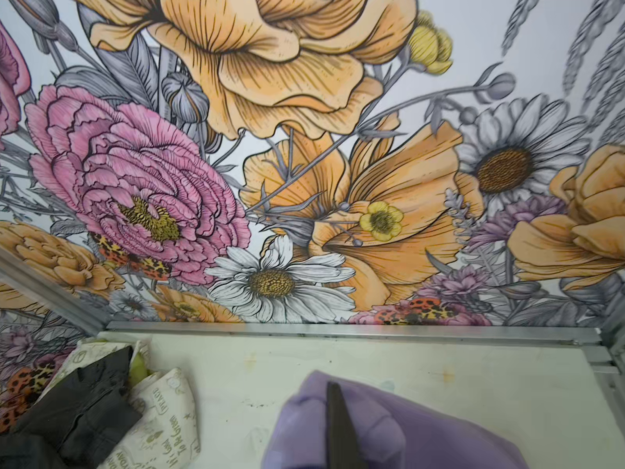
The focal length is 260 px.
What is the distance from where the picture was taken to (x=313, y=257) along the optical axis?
0.434 metres

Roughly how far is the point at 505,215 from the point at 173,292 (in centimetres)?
64.7

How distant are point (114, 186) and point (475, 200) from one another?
510 millimetres

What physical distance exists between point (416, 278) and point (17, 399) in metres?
0.950

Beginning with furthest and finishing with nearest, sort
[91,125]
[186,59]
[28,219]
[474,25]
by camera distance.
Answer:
[28,219], [91,125], [186,59], [474,25]

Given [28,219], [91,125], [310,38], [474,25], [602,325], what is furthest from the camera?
[28,219]

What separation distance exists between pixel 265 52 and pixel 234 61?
0.108ft

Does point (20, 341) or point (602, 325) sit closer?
point (602, 325)

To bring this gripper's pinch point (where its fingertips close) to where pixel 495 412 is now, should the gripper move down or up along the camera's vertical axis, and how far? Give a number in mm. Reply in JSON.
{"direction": "down", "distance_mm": 191}

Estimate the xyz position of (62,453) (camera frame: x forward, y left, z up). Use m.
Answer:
(0.411, 0.391, -0.322)

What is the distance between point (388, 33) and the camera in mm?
226

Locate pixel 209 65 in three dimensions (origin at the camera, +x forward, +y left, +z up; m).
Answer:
(0.275, 0.102, 0.157)

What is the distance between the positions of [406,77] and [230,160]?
0.721 ft

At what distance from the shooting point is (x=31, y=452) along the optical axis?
40.2 cm

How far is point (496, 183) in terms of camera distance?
0.287 meters

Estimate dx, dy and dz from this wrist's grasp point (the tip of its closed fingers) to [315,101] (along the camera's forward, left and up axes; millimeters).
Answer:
(183, 0, 181)

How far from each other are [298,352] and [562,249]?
1.499 ft

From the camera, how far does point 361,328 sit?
1.751 ft

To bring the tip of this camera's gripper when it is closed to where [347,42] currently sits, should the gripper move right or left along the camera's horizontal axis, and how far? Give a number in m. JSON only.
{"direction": "right", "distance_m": 0.028}

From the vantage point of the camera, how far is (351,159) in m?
0.306

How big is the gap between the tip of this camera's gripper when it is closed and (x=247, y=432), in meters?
0.470

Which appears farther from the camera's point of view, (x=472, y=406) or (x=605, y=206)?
(x=472, y=406)

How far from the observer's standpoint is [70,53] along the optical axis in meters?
0.299

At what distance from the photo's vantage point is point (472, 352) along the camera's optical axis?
0.426 m

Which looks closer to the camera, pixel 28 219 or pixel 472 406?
pixel 472 406

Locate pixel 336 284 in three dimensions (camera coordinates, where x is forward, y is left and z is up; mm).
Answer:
(469, -45, -86)

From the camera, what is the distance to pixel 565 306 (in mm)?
394
